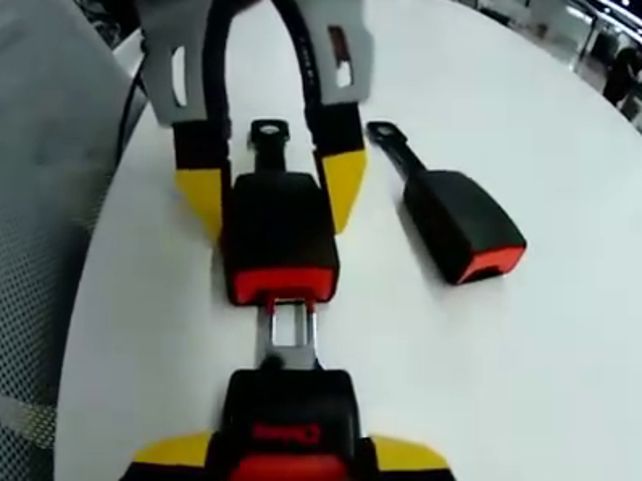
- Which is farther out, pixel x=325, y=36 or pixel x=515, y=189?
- Pixel x=515, y=189, it's more distant.
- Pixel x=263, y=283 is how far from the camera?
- Around 0.144 meters.
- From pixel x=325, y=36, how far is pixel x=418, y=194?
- Looks like 0.107 meters.
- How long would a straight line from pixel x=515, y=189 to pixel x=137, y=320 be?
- It's about 0.286 meters.
